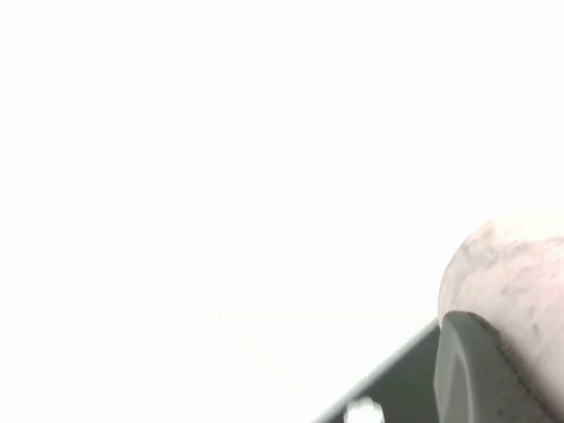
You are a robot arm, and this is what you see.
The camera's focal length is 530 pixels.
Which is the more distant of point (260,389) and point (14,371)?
Point (260,389).
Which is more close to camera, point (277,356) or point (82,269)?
Point (82,269).
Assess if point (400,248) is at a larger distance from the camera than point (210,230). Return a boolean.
True
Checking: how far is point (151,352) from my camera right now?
514mm.
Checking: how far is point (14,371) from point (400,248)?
472mm.
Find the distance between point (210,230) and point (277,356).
183mm.
